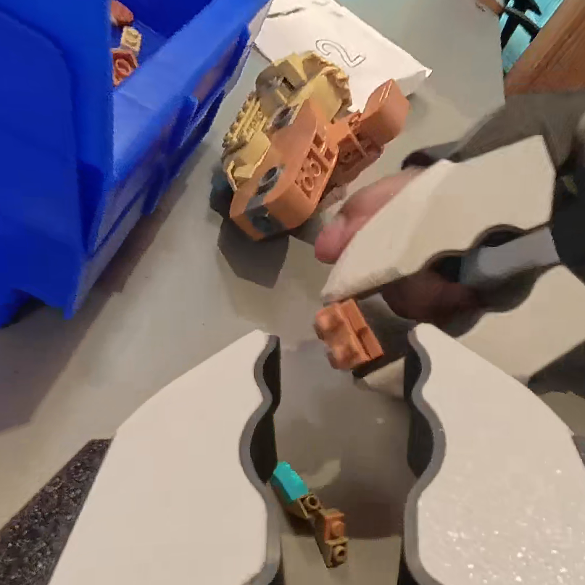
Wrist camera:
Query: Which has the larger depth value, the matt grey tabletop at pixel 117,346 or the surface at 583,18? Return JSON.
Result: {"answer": "surface at 583,18"}
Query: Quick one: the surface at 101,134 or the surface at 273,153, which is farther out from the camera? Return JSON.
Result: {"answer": "surface at 273,153"}
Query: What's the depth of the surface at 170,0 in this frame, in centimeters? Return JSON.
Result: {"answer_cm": 31.0}
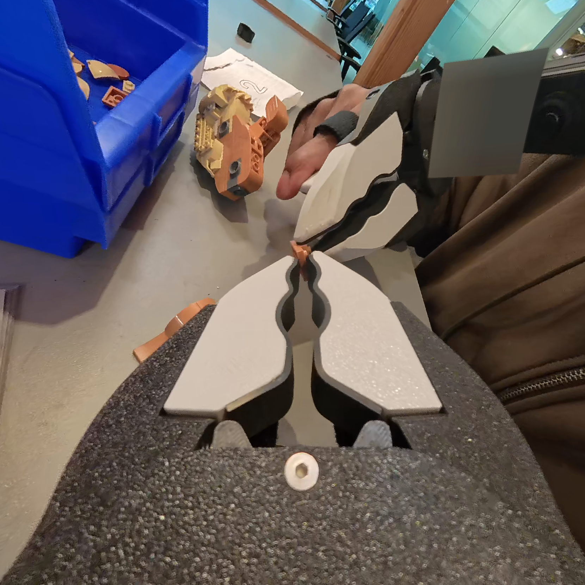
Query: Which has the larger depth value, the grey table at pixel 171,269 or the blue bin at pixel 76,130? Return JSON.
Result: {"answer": "grey table"}
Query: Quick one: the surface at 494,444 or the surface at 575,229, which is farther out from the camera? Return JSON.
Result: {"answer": "surface at 575,229"}
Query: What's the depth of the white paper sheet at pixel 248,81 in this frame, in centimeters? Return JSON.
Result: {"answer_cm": 42.4}
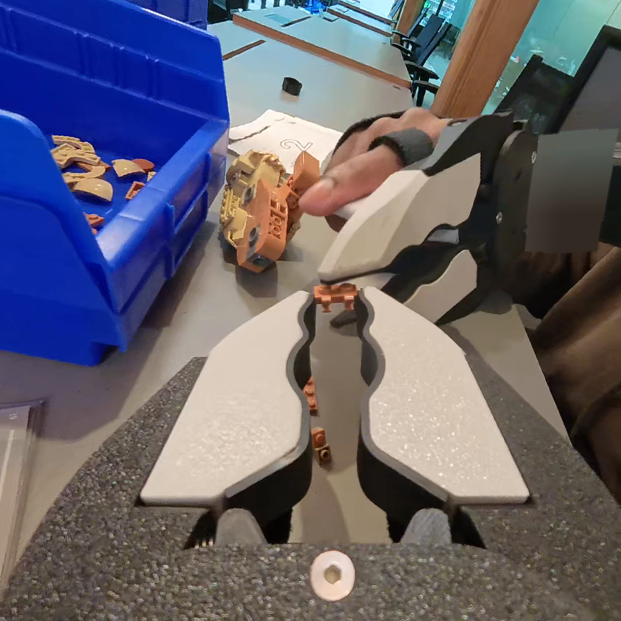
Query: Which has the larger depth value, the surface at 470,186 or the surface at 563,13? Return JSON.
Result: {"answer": "surface at 563,13"}
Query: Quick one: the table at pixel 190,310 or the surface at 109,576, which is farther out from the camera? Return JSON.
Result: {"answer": "table at pixel 190,310"}
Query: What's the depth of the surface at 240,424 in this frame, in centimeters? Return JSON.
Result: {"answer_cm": 7.7}
